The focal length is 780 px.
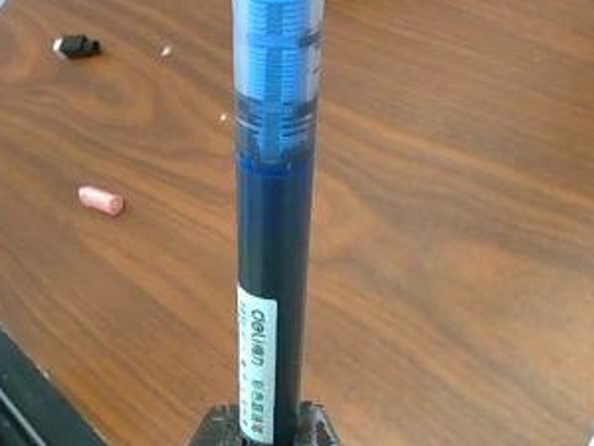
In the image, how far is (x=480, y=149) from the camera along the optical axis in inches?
15.55

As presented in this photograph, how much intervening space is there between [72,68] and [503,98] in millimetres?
338

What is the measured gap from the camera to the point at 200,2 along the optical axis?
21.79 inches

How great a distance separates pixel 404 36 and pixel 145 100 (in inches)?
7.29

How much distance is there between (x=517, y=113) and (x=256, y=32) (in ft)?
1.08

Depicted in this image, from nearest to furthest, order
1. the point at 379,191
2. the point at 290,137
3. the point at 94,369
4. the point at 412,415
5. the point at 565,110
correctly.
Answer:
the point at 290,137 < the point at 412,415 < the point at 565,110 < the point at 379,191 < the point at 94,369

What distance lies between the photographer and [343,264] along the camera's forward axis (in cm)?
40.3

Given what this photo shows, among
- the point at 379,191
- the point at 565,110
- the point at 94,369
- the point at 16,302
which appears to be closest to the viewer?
the point at 565,110

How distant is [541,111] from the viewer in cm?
38.8

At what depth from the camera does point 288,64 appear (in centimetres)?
8.8

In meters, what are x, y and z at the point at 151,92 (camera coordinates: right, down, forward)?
(-0.099, -0.087, 0.539)

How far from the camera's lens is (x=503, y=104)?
15.75 inches

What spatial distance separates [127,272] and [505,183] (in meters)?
0.23

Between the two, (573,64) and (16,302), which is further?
(16,302)

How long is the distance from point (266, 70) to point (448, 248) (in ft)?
0.99

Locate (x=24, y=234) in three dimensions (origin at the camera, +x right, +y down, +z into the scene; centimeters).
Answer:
(-19.0, 0.9, 54.1)

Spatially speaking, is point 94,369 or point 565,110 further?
point 94,369

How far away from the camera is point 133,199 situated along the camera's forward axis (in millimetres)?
502

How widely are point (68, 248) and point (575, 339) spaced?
0.33 m

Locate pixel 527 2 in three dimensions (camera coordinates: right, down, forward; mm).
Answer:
(118, -112, 421)

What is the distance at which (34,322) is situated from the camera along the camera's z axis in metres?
0.50

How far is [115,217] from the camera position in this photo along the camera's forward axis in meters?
0.50

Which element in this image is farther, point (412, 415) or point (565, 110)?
point (565, 110)
